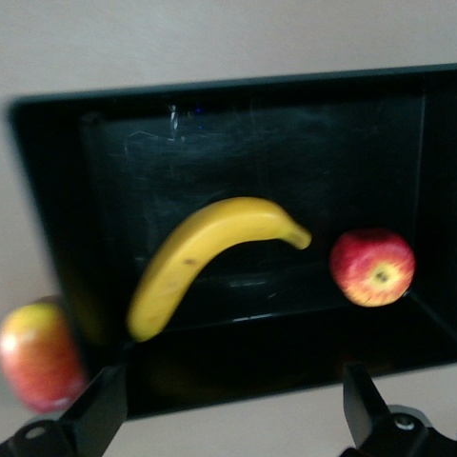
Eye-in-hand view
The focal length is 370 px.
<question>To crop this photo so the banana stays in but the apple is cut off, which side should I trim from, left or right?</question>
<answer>right</answer>
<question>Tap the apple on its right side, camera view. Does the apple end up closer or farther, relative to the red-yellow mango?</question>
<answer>closer</answer>
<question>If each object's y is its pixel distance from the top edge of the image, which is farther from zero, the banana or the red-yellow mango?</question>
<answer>the red-yellow mango</answer>
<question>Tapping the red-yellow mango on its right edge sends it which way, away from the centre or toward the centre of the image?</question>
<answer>away from the centre</answer>
